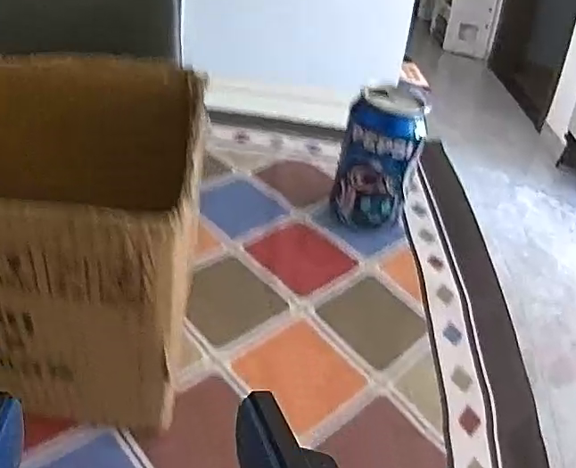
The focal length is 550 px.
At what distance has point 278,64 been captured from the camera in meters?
1.42

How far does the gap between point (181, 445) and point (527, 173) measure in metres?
2.30

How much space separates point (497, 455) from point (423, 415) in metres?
0.06

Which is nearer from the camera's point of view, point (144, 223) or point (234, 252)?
point (144, 223)

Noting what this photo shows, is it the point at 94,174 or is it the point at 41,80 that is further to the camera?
the point at 94,174

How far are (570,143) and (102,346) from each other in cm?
254.7

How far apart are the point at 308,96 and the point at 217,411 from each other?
0.45 meters

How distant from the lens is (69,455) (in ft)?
0.84

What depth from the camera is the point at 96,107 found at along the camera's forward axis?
0.30m

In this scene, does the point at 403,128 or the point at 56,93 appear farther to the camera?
the point at 403,128

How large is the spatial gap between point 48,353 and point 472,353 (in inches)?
11.16

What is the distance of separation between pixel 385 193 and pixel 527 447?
0.21 metres

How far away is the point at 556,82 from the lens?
2.59m

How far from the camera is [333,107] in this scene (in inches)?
25.27

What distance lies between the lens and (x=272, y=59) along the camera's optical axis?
1407mm

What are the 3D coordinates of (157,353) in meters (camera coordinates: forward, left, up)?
(0.226, 0.055, -0.051)

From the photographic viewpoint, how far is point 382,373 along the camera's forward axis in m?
0.34

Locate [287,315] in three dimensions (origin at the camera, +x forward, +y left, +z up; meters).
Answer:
(0.368, 0.000, -0.054)

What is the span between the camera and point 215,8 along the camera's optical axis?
1316 millimetres

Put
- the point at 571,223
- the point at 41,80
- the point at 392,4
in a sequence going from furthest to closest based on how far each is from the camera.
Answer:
the point at 571,223 → the point at 392,4 → the point at 41,80

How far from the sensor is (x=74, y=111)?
30.1 centimetres

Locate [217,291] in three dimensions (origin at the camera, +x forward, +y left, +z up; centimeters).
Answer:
(37.3, 4.8, -3.9)

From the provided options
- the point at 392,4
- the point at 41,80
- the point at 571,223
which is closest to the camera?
the point at 41,80
